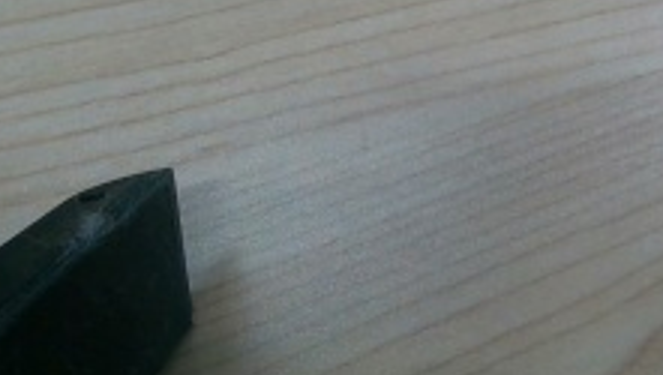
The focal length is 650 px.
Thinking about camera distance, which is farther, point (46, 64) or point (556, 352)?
point (46, 64)

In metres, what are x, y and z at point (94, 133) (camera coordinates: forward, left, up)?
(0.127, 0.042, 0.010)

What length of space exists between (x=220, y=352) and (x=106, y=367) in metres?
0.03

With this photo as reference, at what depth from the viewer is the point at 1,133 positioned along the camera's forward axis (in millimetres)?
130

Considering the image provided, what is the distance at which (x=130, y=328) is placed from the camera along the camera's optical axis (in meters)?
0.08

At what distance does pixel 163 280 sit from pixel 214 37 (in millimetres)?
60

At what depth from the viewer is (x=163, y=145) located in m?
0.12

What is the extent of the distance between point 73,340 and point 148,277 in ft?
0.04

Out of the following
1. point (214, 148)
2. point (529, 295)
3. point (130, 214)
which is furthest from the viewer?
point (214, 148)

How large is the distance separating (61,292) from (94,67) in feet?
0.24

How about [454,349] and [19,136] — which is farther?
[19,136]

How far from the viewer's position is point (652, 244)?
100 mm

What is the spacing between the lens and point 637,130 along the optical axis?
0.356 feet

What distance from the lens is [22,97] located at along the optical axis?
0.13 metres

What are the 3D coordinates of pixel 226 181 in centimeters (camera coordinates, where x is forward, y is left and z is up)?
(11.8, 1.8, 0.1)

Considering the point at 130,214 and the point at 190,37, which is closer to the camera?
the point at 130,214

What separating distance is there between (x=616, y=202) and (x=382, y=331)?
0.04 metres

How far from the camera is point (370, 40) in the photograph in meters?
0.12

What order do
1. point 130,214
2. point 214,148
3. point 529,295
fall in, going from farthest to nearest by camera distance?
point 214,148
point 529,295
point 130,214

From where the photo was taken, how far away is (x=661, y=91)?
0.11 m

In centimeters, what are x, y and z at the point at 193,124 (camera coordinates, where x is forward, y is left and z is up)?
(12.4, 2.4, 1.2)

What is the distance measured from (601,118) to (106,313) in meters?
0.08

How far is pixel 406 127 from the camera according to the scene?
0.382ft
